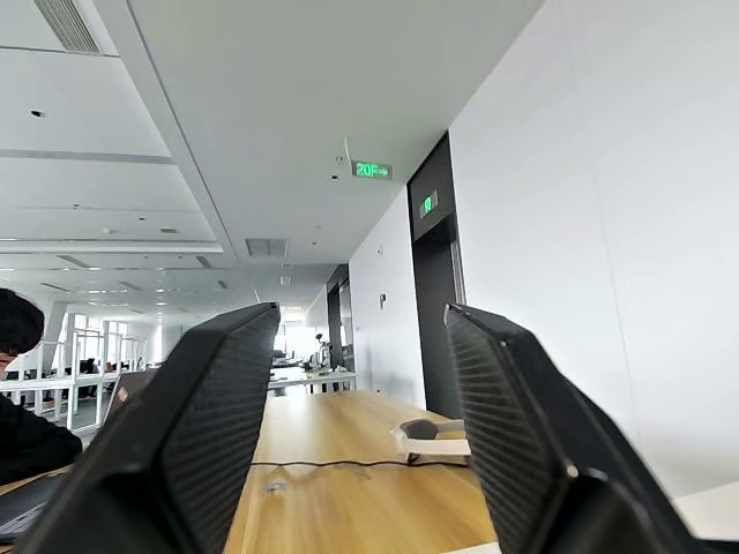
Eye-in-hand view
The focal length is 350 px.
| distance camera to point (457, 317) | 9 cm |
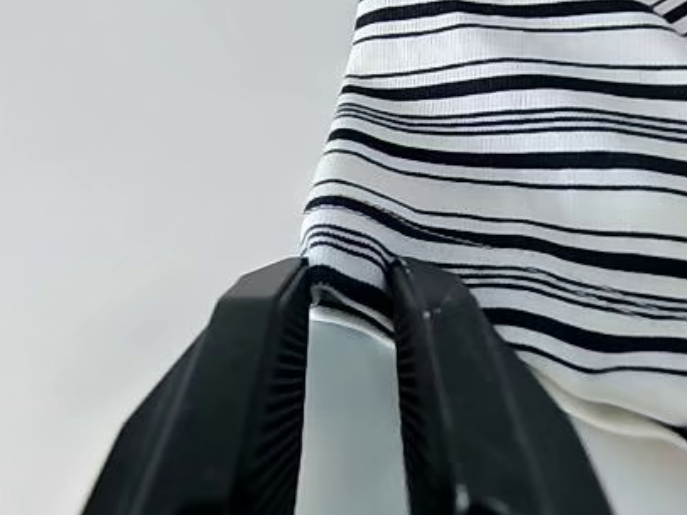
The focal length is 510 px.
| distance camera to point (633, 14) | 12 cm |
